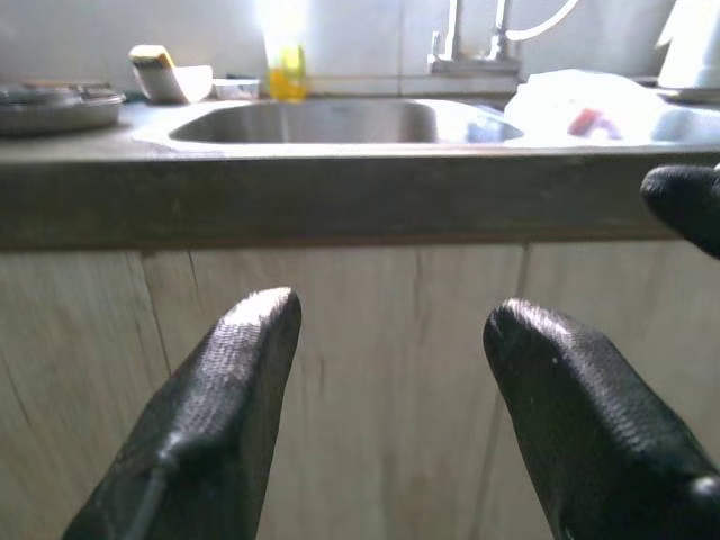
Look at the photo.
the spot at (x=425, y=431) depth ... 56.1 centimetres
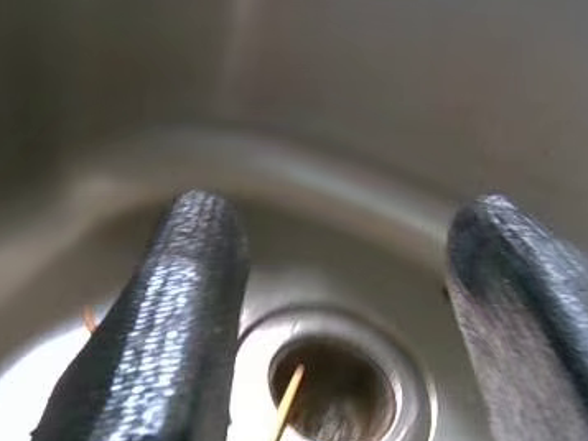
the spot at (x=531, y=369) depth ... 7.5 centimetres
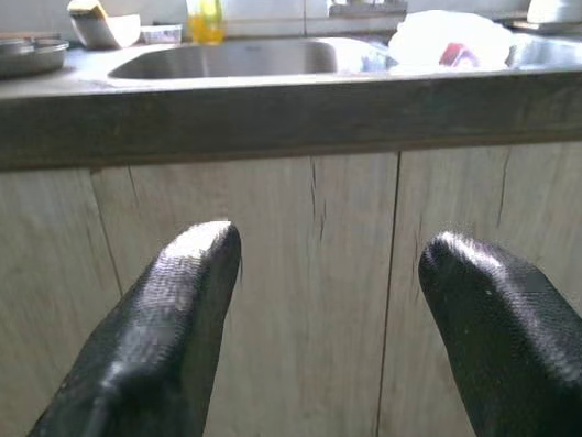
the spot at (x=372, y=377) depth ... 73.9 centimetres
